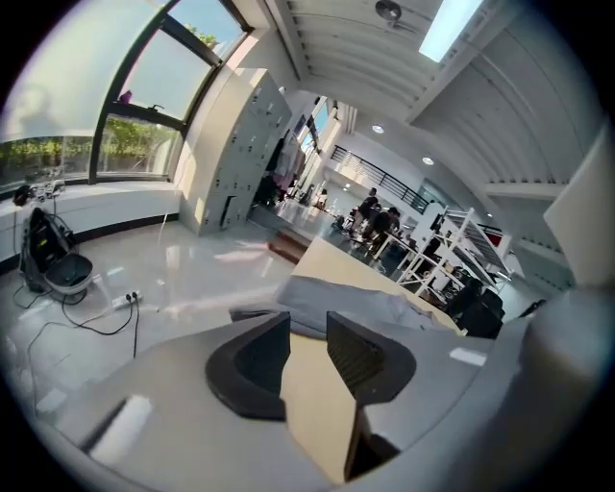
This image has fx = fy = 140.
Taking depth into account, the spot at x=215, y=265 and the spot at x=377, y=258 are 141 in apart.
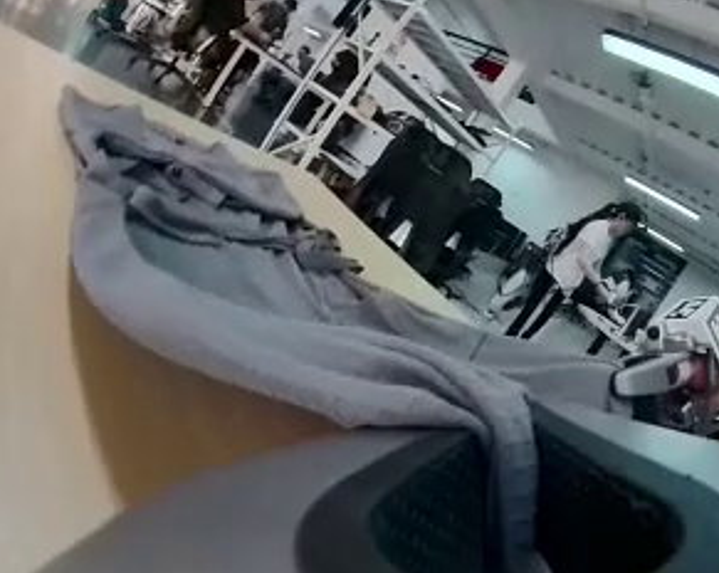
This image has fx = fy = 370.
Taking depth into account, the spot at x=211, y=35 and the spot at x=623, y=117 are 169 in apart.
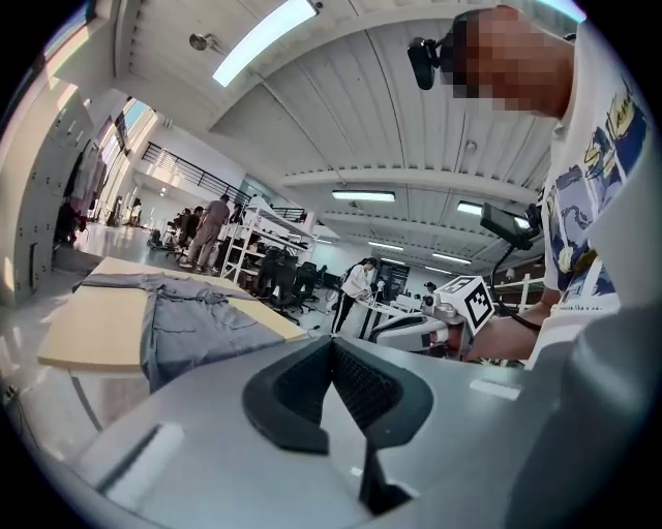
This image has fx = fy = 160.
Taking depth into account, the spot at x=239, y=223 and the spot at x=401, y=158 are 121 in apart.
